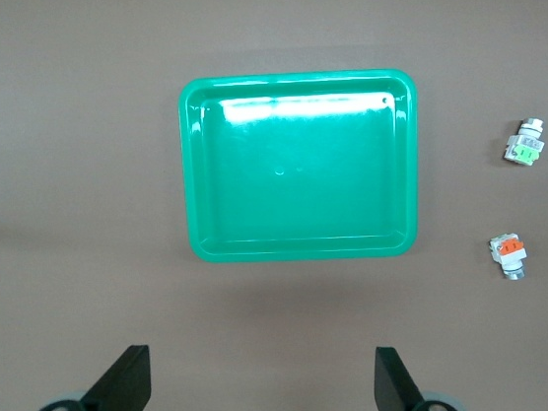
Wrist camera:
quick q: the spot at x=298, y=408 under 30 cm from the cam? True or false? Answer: false
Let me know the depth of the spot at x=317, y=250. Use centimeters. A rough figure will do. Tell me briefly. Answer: Approximately 55 cm.
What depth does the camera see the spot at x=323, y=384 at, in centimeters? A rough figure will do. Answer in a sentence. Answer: The camera is 61 cm from the spot at x=323, y=384.
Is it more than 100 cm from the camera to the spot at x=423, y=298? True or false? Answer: false
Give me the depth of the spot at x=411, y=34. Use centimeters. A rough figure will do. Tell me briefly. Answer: Looks like 54 cm.
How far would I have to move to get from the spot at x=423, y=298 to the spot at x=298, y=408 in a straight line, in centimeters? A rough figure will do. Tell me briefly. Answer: Estimated: 27 cm.
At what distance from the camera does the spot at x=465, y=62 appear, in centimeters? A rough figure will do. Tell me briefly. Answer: 53 cm, roughly.
